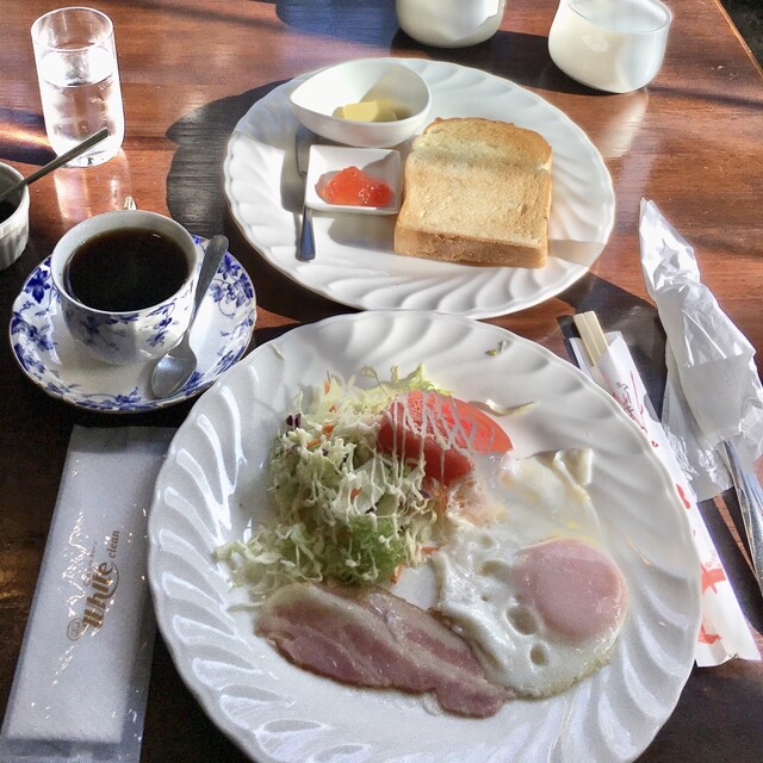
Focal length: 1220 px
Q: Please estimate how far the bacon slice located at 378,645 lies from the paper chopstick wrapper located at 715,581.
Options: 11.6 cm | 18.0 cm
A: 18.0 cm
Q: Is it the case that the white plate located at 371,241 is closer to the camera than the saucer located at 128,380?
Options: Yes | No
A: No
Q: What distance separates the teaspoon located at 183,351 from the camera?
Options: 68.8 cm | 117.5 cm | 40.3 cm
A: 68.8 cm
